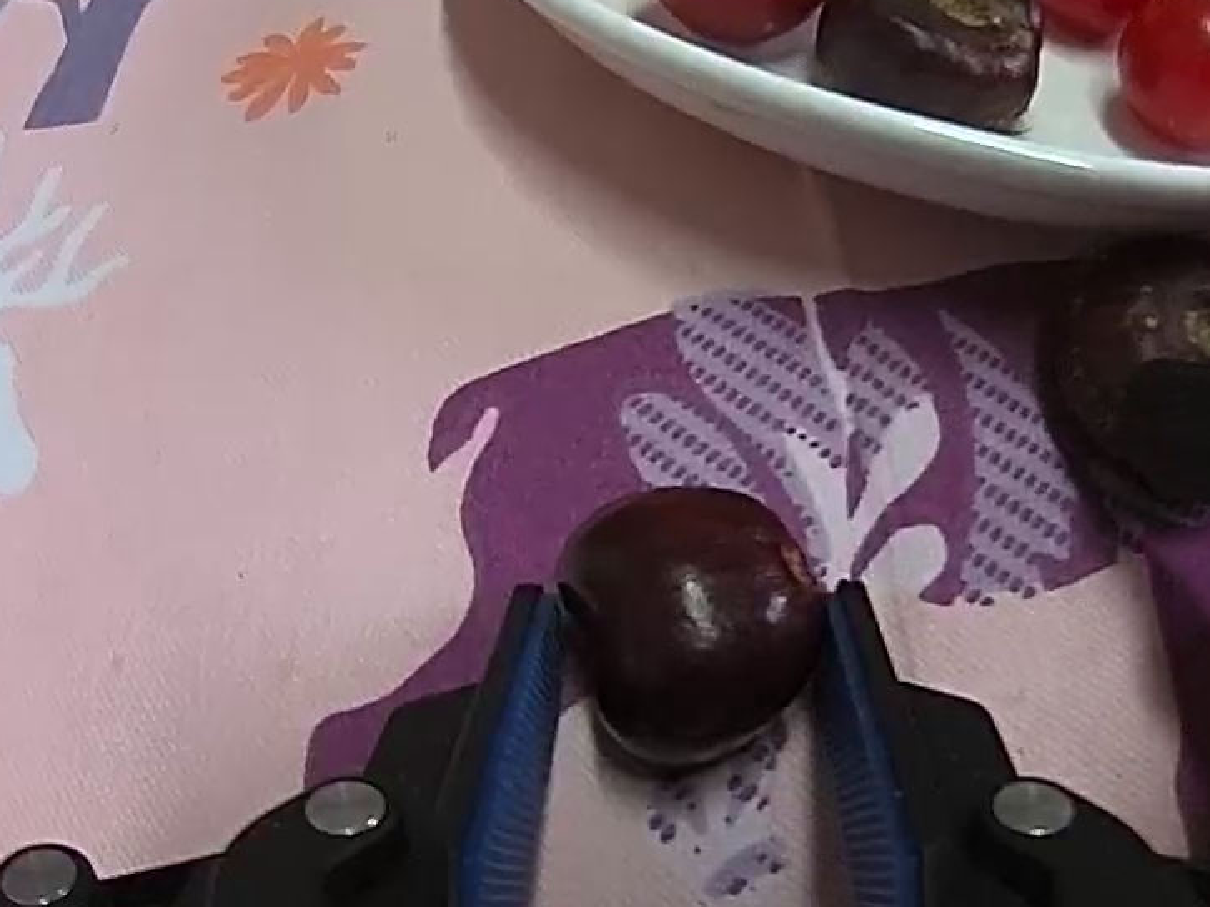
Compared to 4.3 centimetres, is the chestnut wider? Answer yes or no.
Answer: No
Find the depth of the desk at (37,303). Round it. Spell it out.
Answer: Seventeen centimetres
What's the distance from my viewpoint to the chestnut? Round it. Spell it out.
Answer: Eleven centimetres
